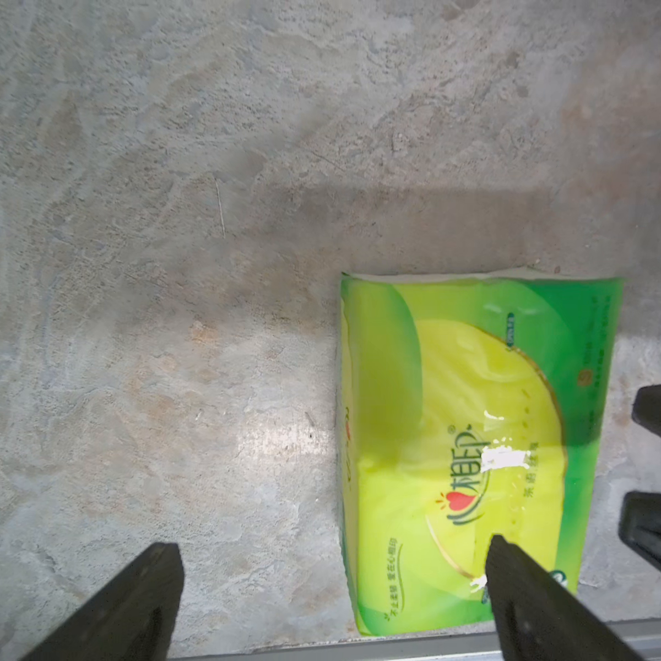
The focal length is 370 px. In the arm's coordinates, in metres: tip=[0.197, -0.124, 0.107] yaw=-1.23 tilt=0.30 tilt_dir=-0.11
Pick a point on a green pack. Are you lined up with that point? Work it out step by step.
Green pack: at (477, 359)
Going straight down, the gripper lands at: (312, 411)
Gap right in the image ≈ 0.051 m
Gap up in the image ≈ 0.039 m
Image right, in the arm's axes = (cos(yaw), sin(yaw)) = (cos(-1.23), sin(-1.23)) = (0.334, -0.942)
Image up, in the arm's axes = (-sin(yaw), cos(yaw)) = (0.942, 0.334)
Move = gap right × image right + gap up × image up = 0.051 × (0.334, -0.942) + 0.039 × (0.942, 0.334) = (0.054, -0.035) m
Goal = tip + move = (0.197, -0.124) + (0.054, -0.035) = (0.251, -0.159) m
Distance to move = √(0.054² + (-0.035)²) = 0.064 m
Lined up (within 0.02 m)? 0.064 ≥ 0.02, so no
